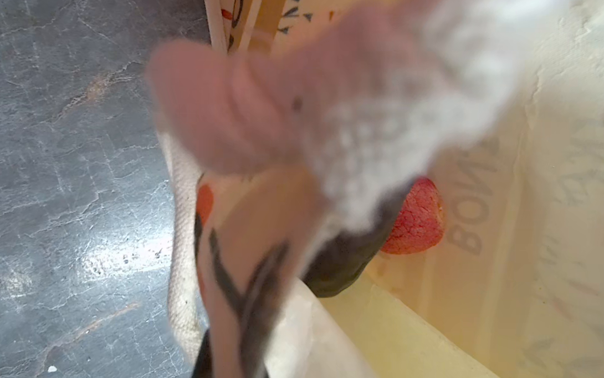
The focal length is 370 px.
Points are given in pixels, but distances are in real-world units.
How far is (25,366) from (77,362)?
3.9 centimetres

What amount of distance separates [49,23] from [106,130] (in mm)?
77

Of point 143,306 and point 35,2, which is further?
point 143,306

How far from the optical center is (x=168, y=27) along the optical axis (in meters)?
0.243

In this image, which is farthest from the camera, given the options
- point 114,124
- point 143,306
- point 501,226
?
point 143,306

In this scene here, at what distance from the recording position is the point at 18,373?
0.274 meters

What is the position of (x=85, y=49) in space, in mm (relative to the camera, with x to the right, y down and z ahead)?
(-146, -87, 222)

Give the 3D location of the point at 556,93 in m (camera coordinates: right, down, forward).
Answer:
(0.147, -0.056, 0.251)

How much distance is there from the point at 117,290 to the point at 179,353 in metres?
0.085

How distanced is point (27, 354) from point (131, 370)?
3.32 inches

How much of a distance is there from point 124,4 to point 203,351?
0.226 meters

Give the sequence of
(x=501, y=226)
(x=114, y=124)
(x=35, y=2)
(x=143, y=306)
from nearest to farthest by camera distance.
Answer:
(x=35, y=2) < (x=114, y=124) < (x=501, y=226) < (x=143, y=306)

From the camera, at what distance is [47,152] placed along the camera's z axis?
23.2 cm

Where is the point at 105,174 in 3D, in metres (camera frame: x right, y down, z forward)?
(-0.146, -0.010, 0.256)

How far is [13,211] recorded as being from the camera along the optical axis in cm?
23.3

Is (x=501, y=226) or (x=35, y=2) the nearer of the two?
(x=35, y=2)

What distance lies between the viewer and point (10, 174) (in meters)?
0.225

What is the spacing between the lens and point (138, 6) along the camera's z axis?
0.751 feet

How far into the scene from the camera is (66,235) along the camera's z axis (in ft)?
0.843

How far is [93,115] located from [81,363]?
0.633ft

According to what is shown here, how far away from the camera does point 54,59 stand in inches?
8.44

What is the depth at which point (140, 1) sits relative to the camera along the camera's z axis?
229 millimetres
